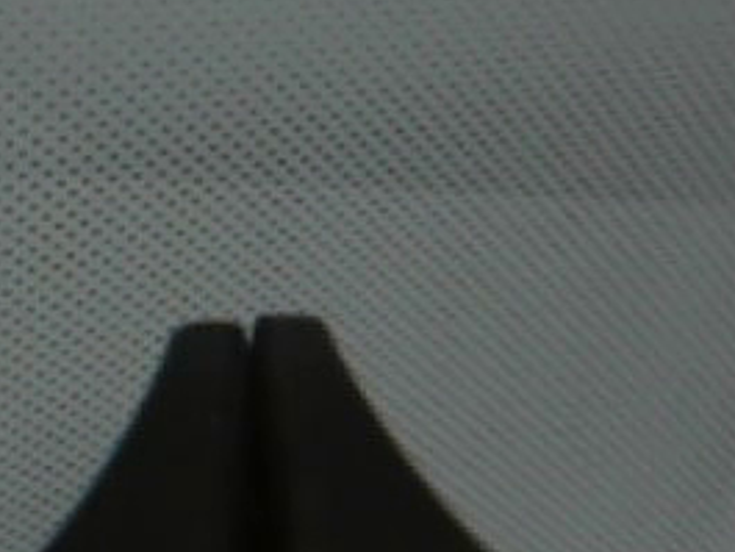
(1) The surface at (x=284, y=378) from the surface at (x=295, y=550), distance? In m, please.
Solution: around 0.02 meters
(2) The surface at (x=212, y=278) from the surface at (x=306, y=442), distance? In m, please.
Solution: around 0.13 meters
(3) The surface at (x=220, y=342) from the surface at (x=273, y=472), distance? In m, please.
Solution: around 0.02 meters
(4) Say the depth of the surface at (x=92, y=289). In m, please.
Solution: around 0.22 meters
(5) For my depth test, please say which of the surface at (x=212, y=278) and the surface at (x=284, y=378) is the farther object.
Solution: the surface at (x=212, y=278)
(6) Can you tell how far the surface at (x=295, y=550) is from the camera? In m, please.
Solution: around 0.08 meters
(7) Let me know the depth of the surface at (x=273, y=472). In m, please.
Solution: around 0.10 meters
